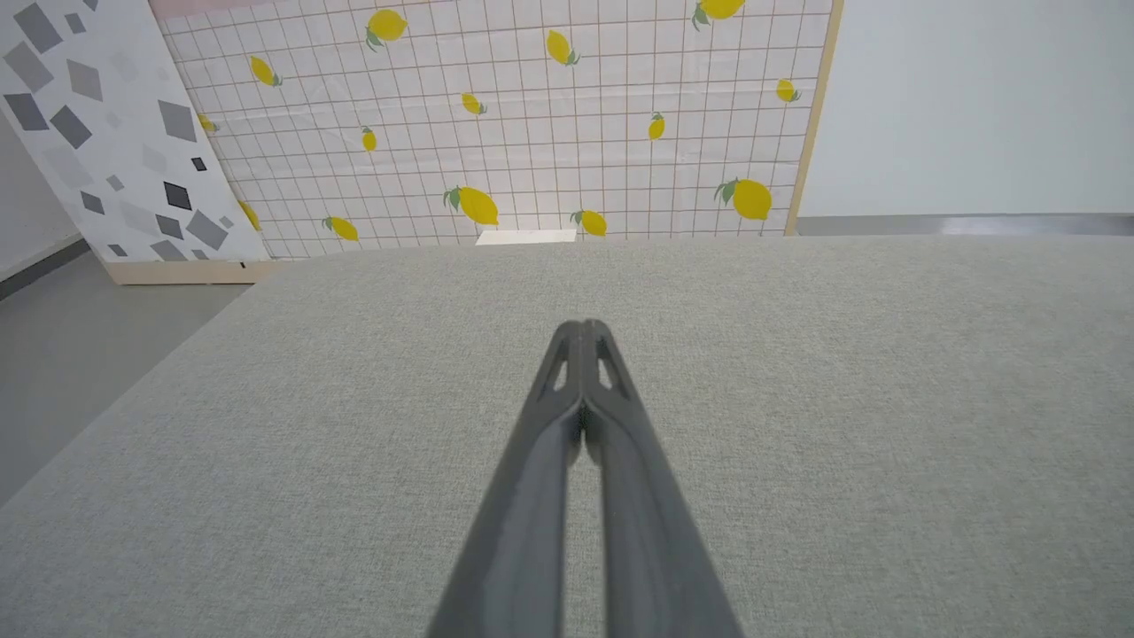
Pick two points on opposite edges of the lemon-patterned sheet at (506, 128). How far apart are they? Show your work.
True span ≈ 127.0 cm
Endpoints: (205, 128), (807, 128)
Span in pixels = 807 − 205 = 602 px
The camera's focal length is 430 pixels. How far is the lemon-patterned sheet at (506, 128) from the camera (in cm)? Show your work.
Distance = focal length × true span ÷ span in pixels = 430 × 127.0 ÷ 602 = 90.7 cm
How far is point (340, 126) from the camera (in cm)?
90.0
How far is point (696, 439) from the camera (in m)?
0.235
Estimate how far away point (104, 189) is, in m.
1.061
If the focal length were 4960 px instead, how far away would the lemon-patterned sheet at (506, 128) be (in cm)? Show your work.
Distance = focal length × true span ÷ span in pixels = 4960 × 127.0 ÷ 602 = 1046.4 cm
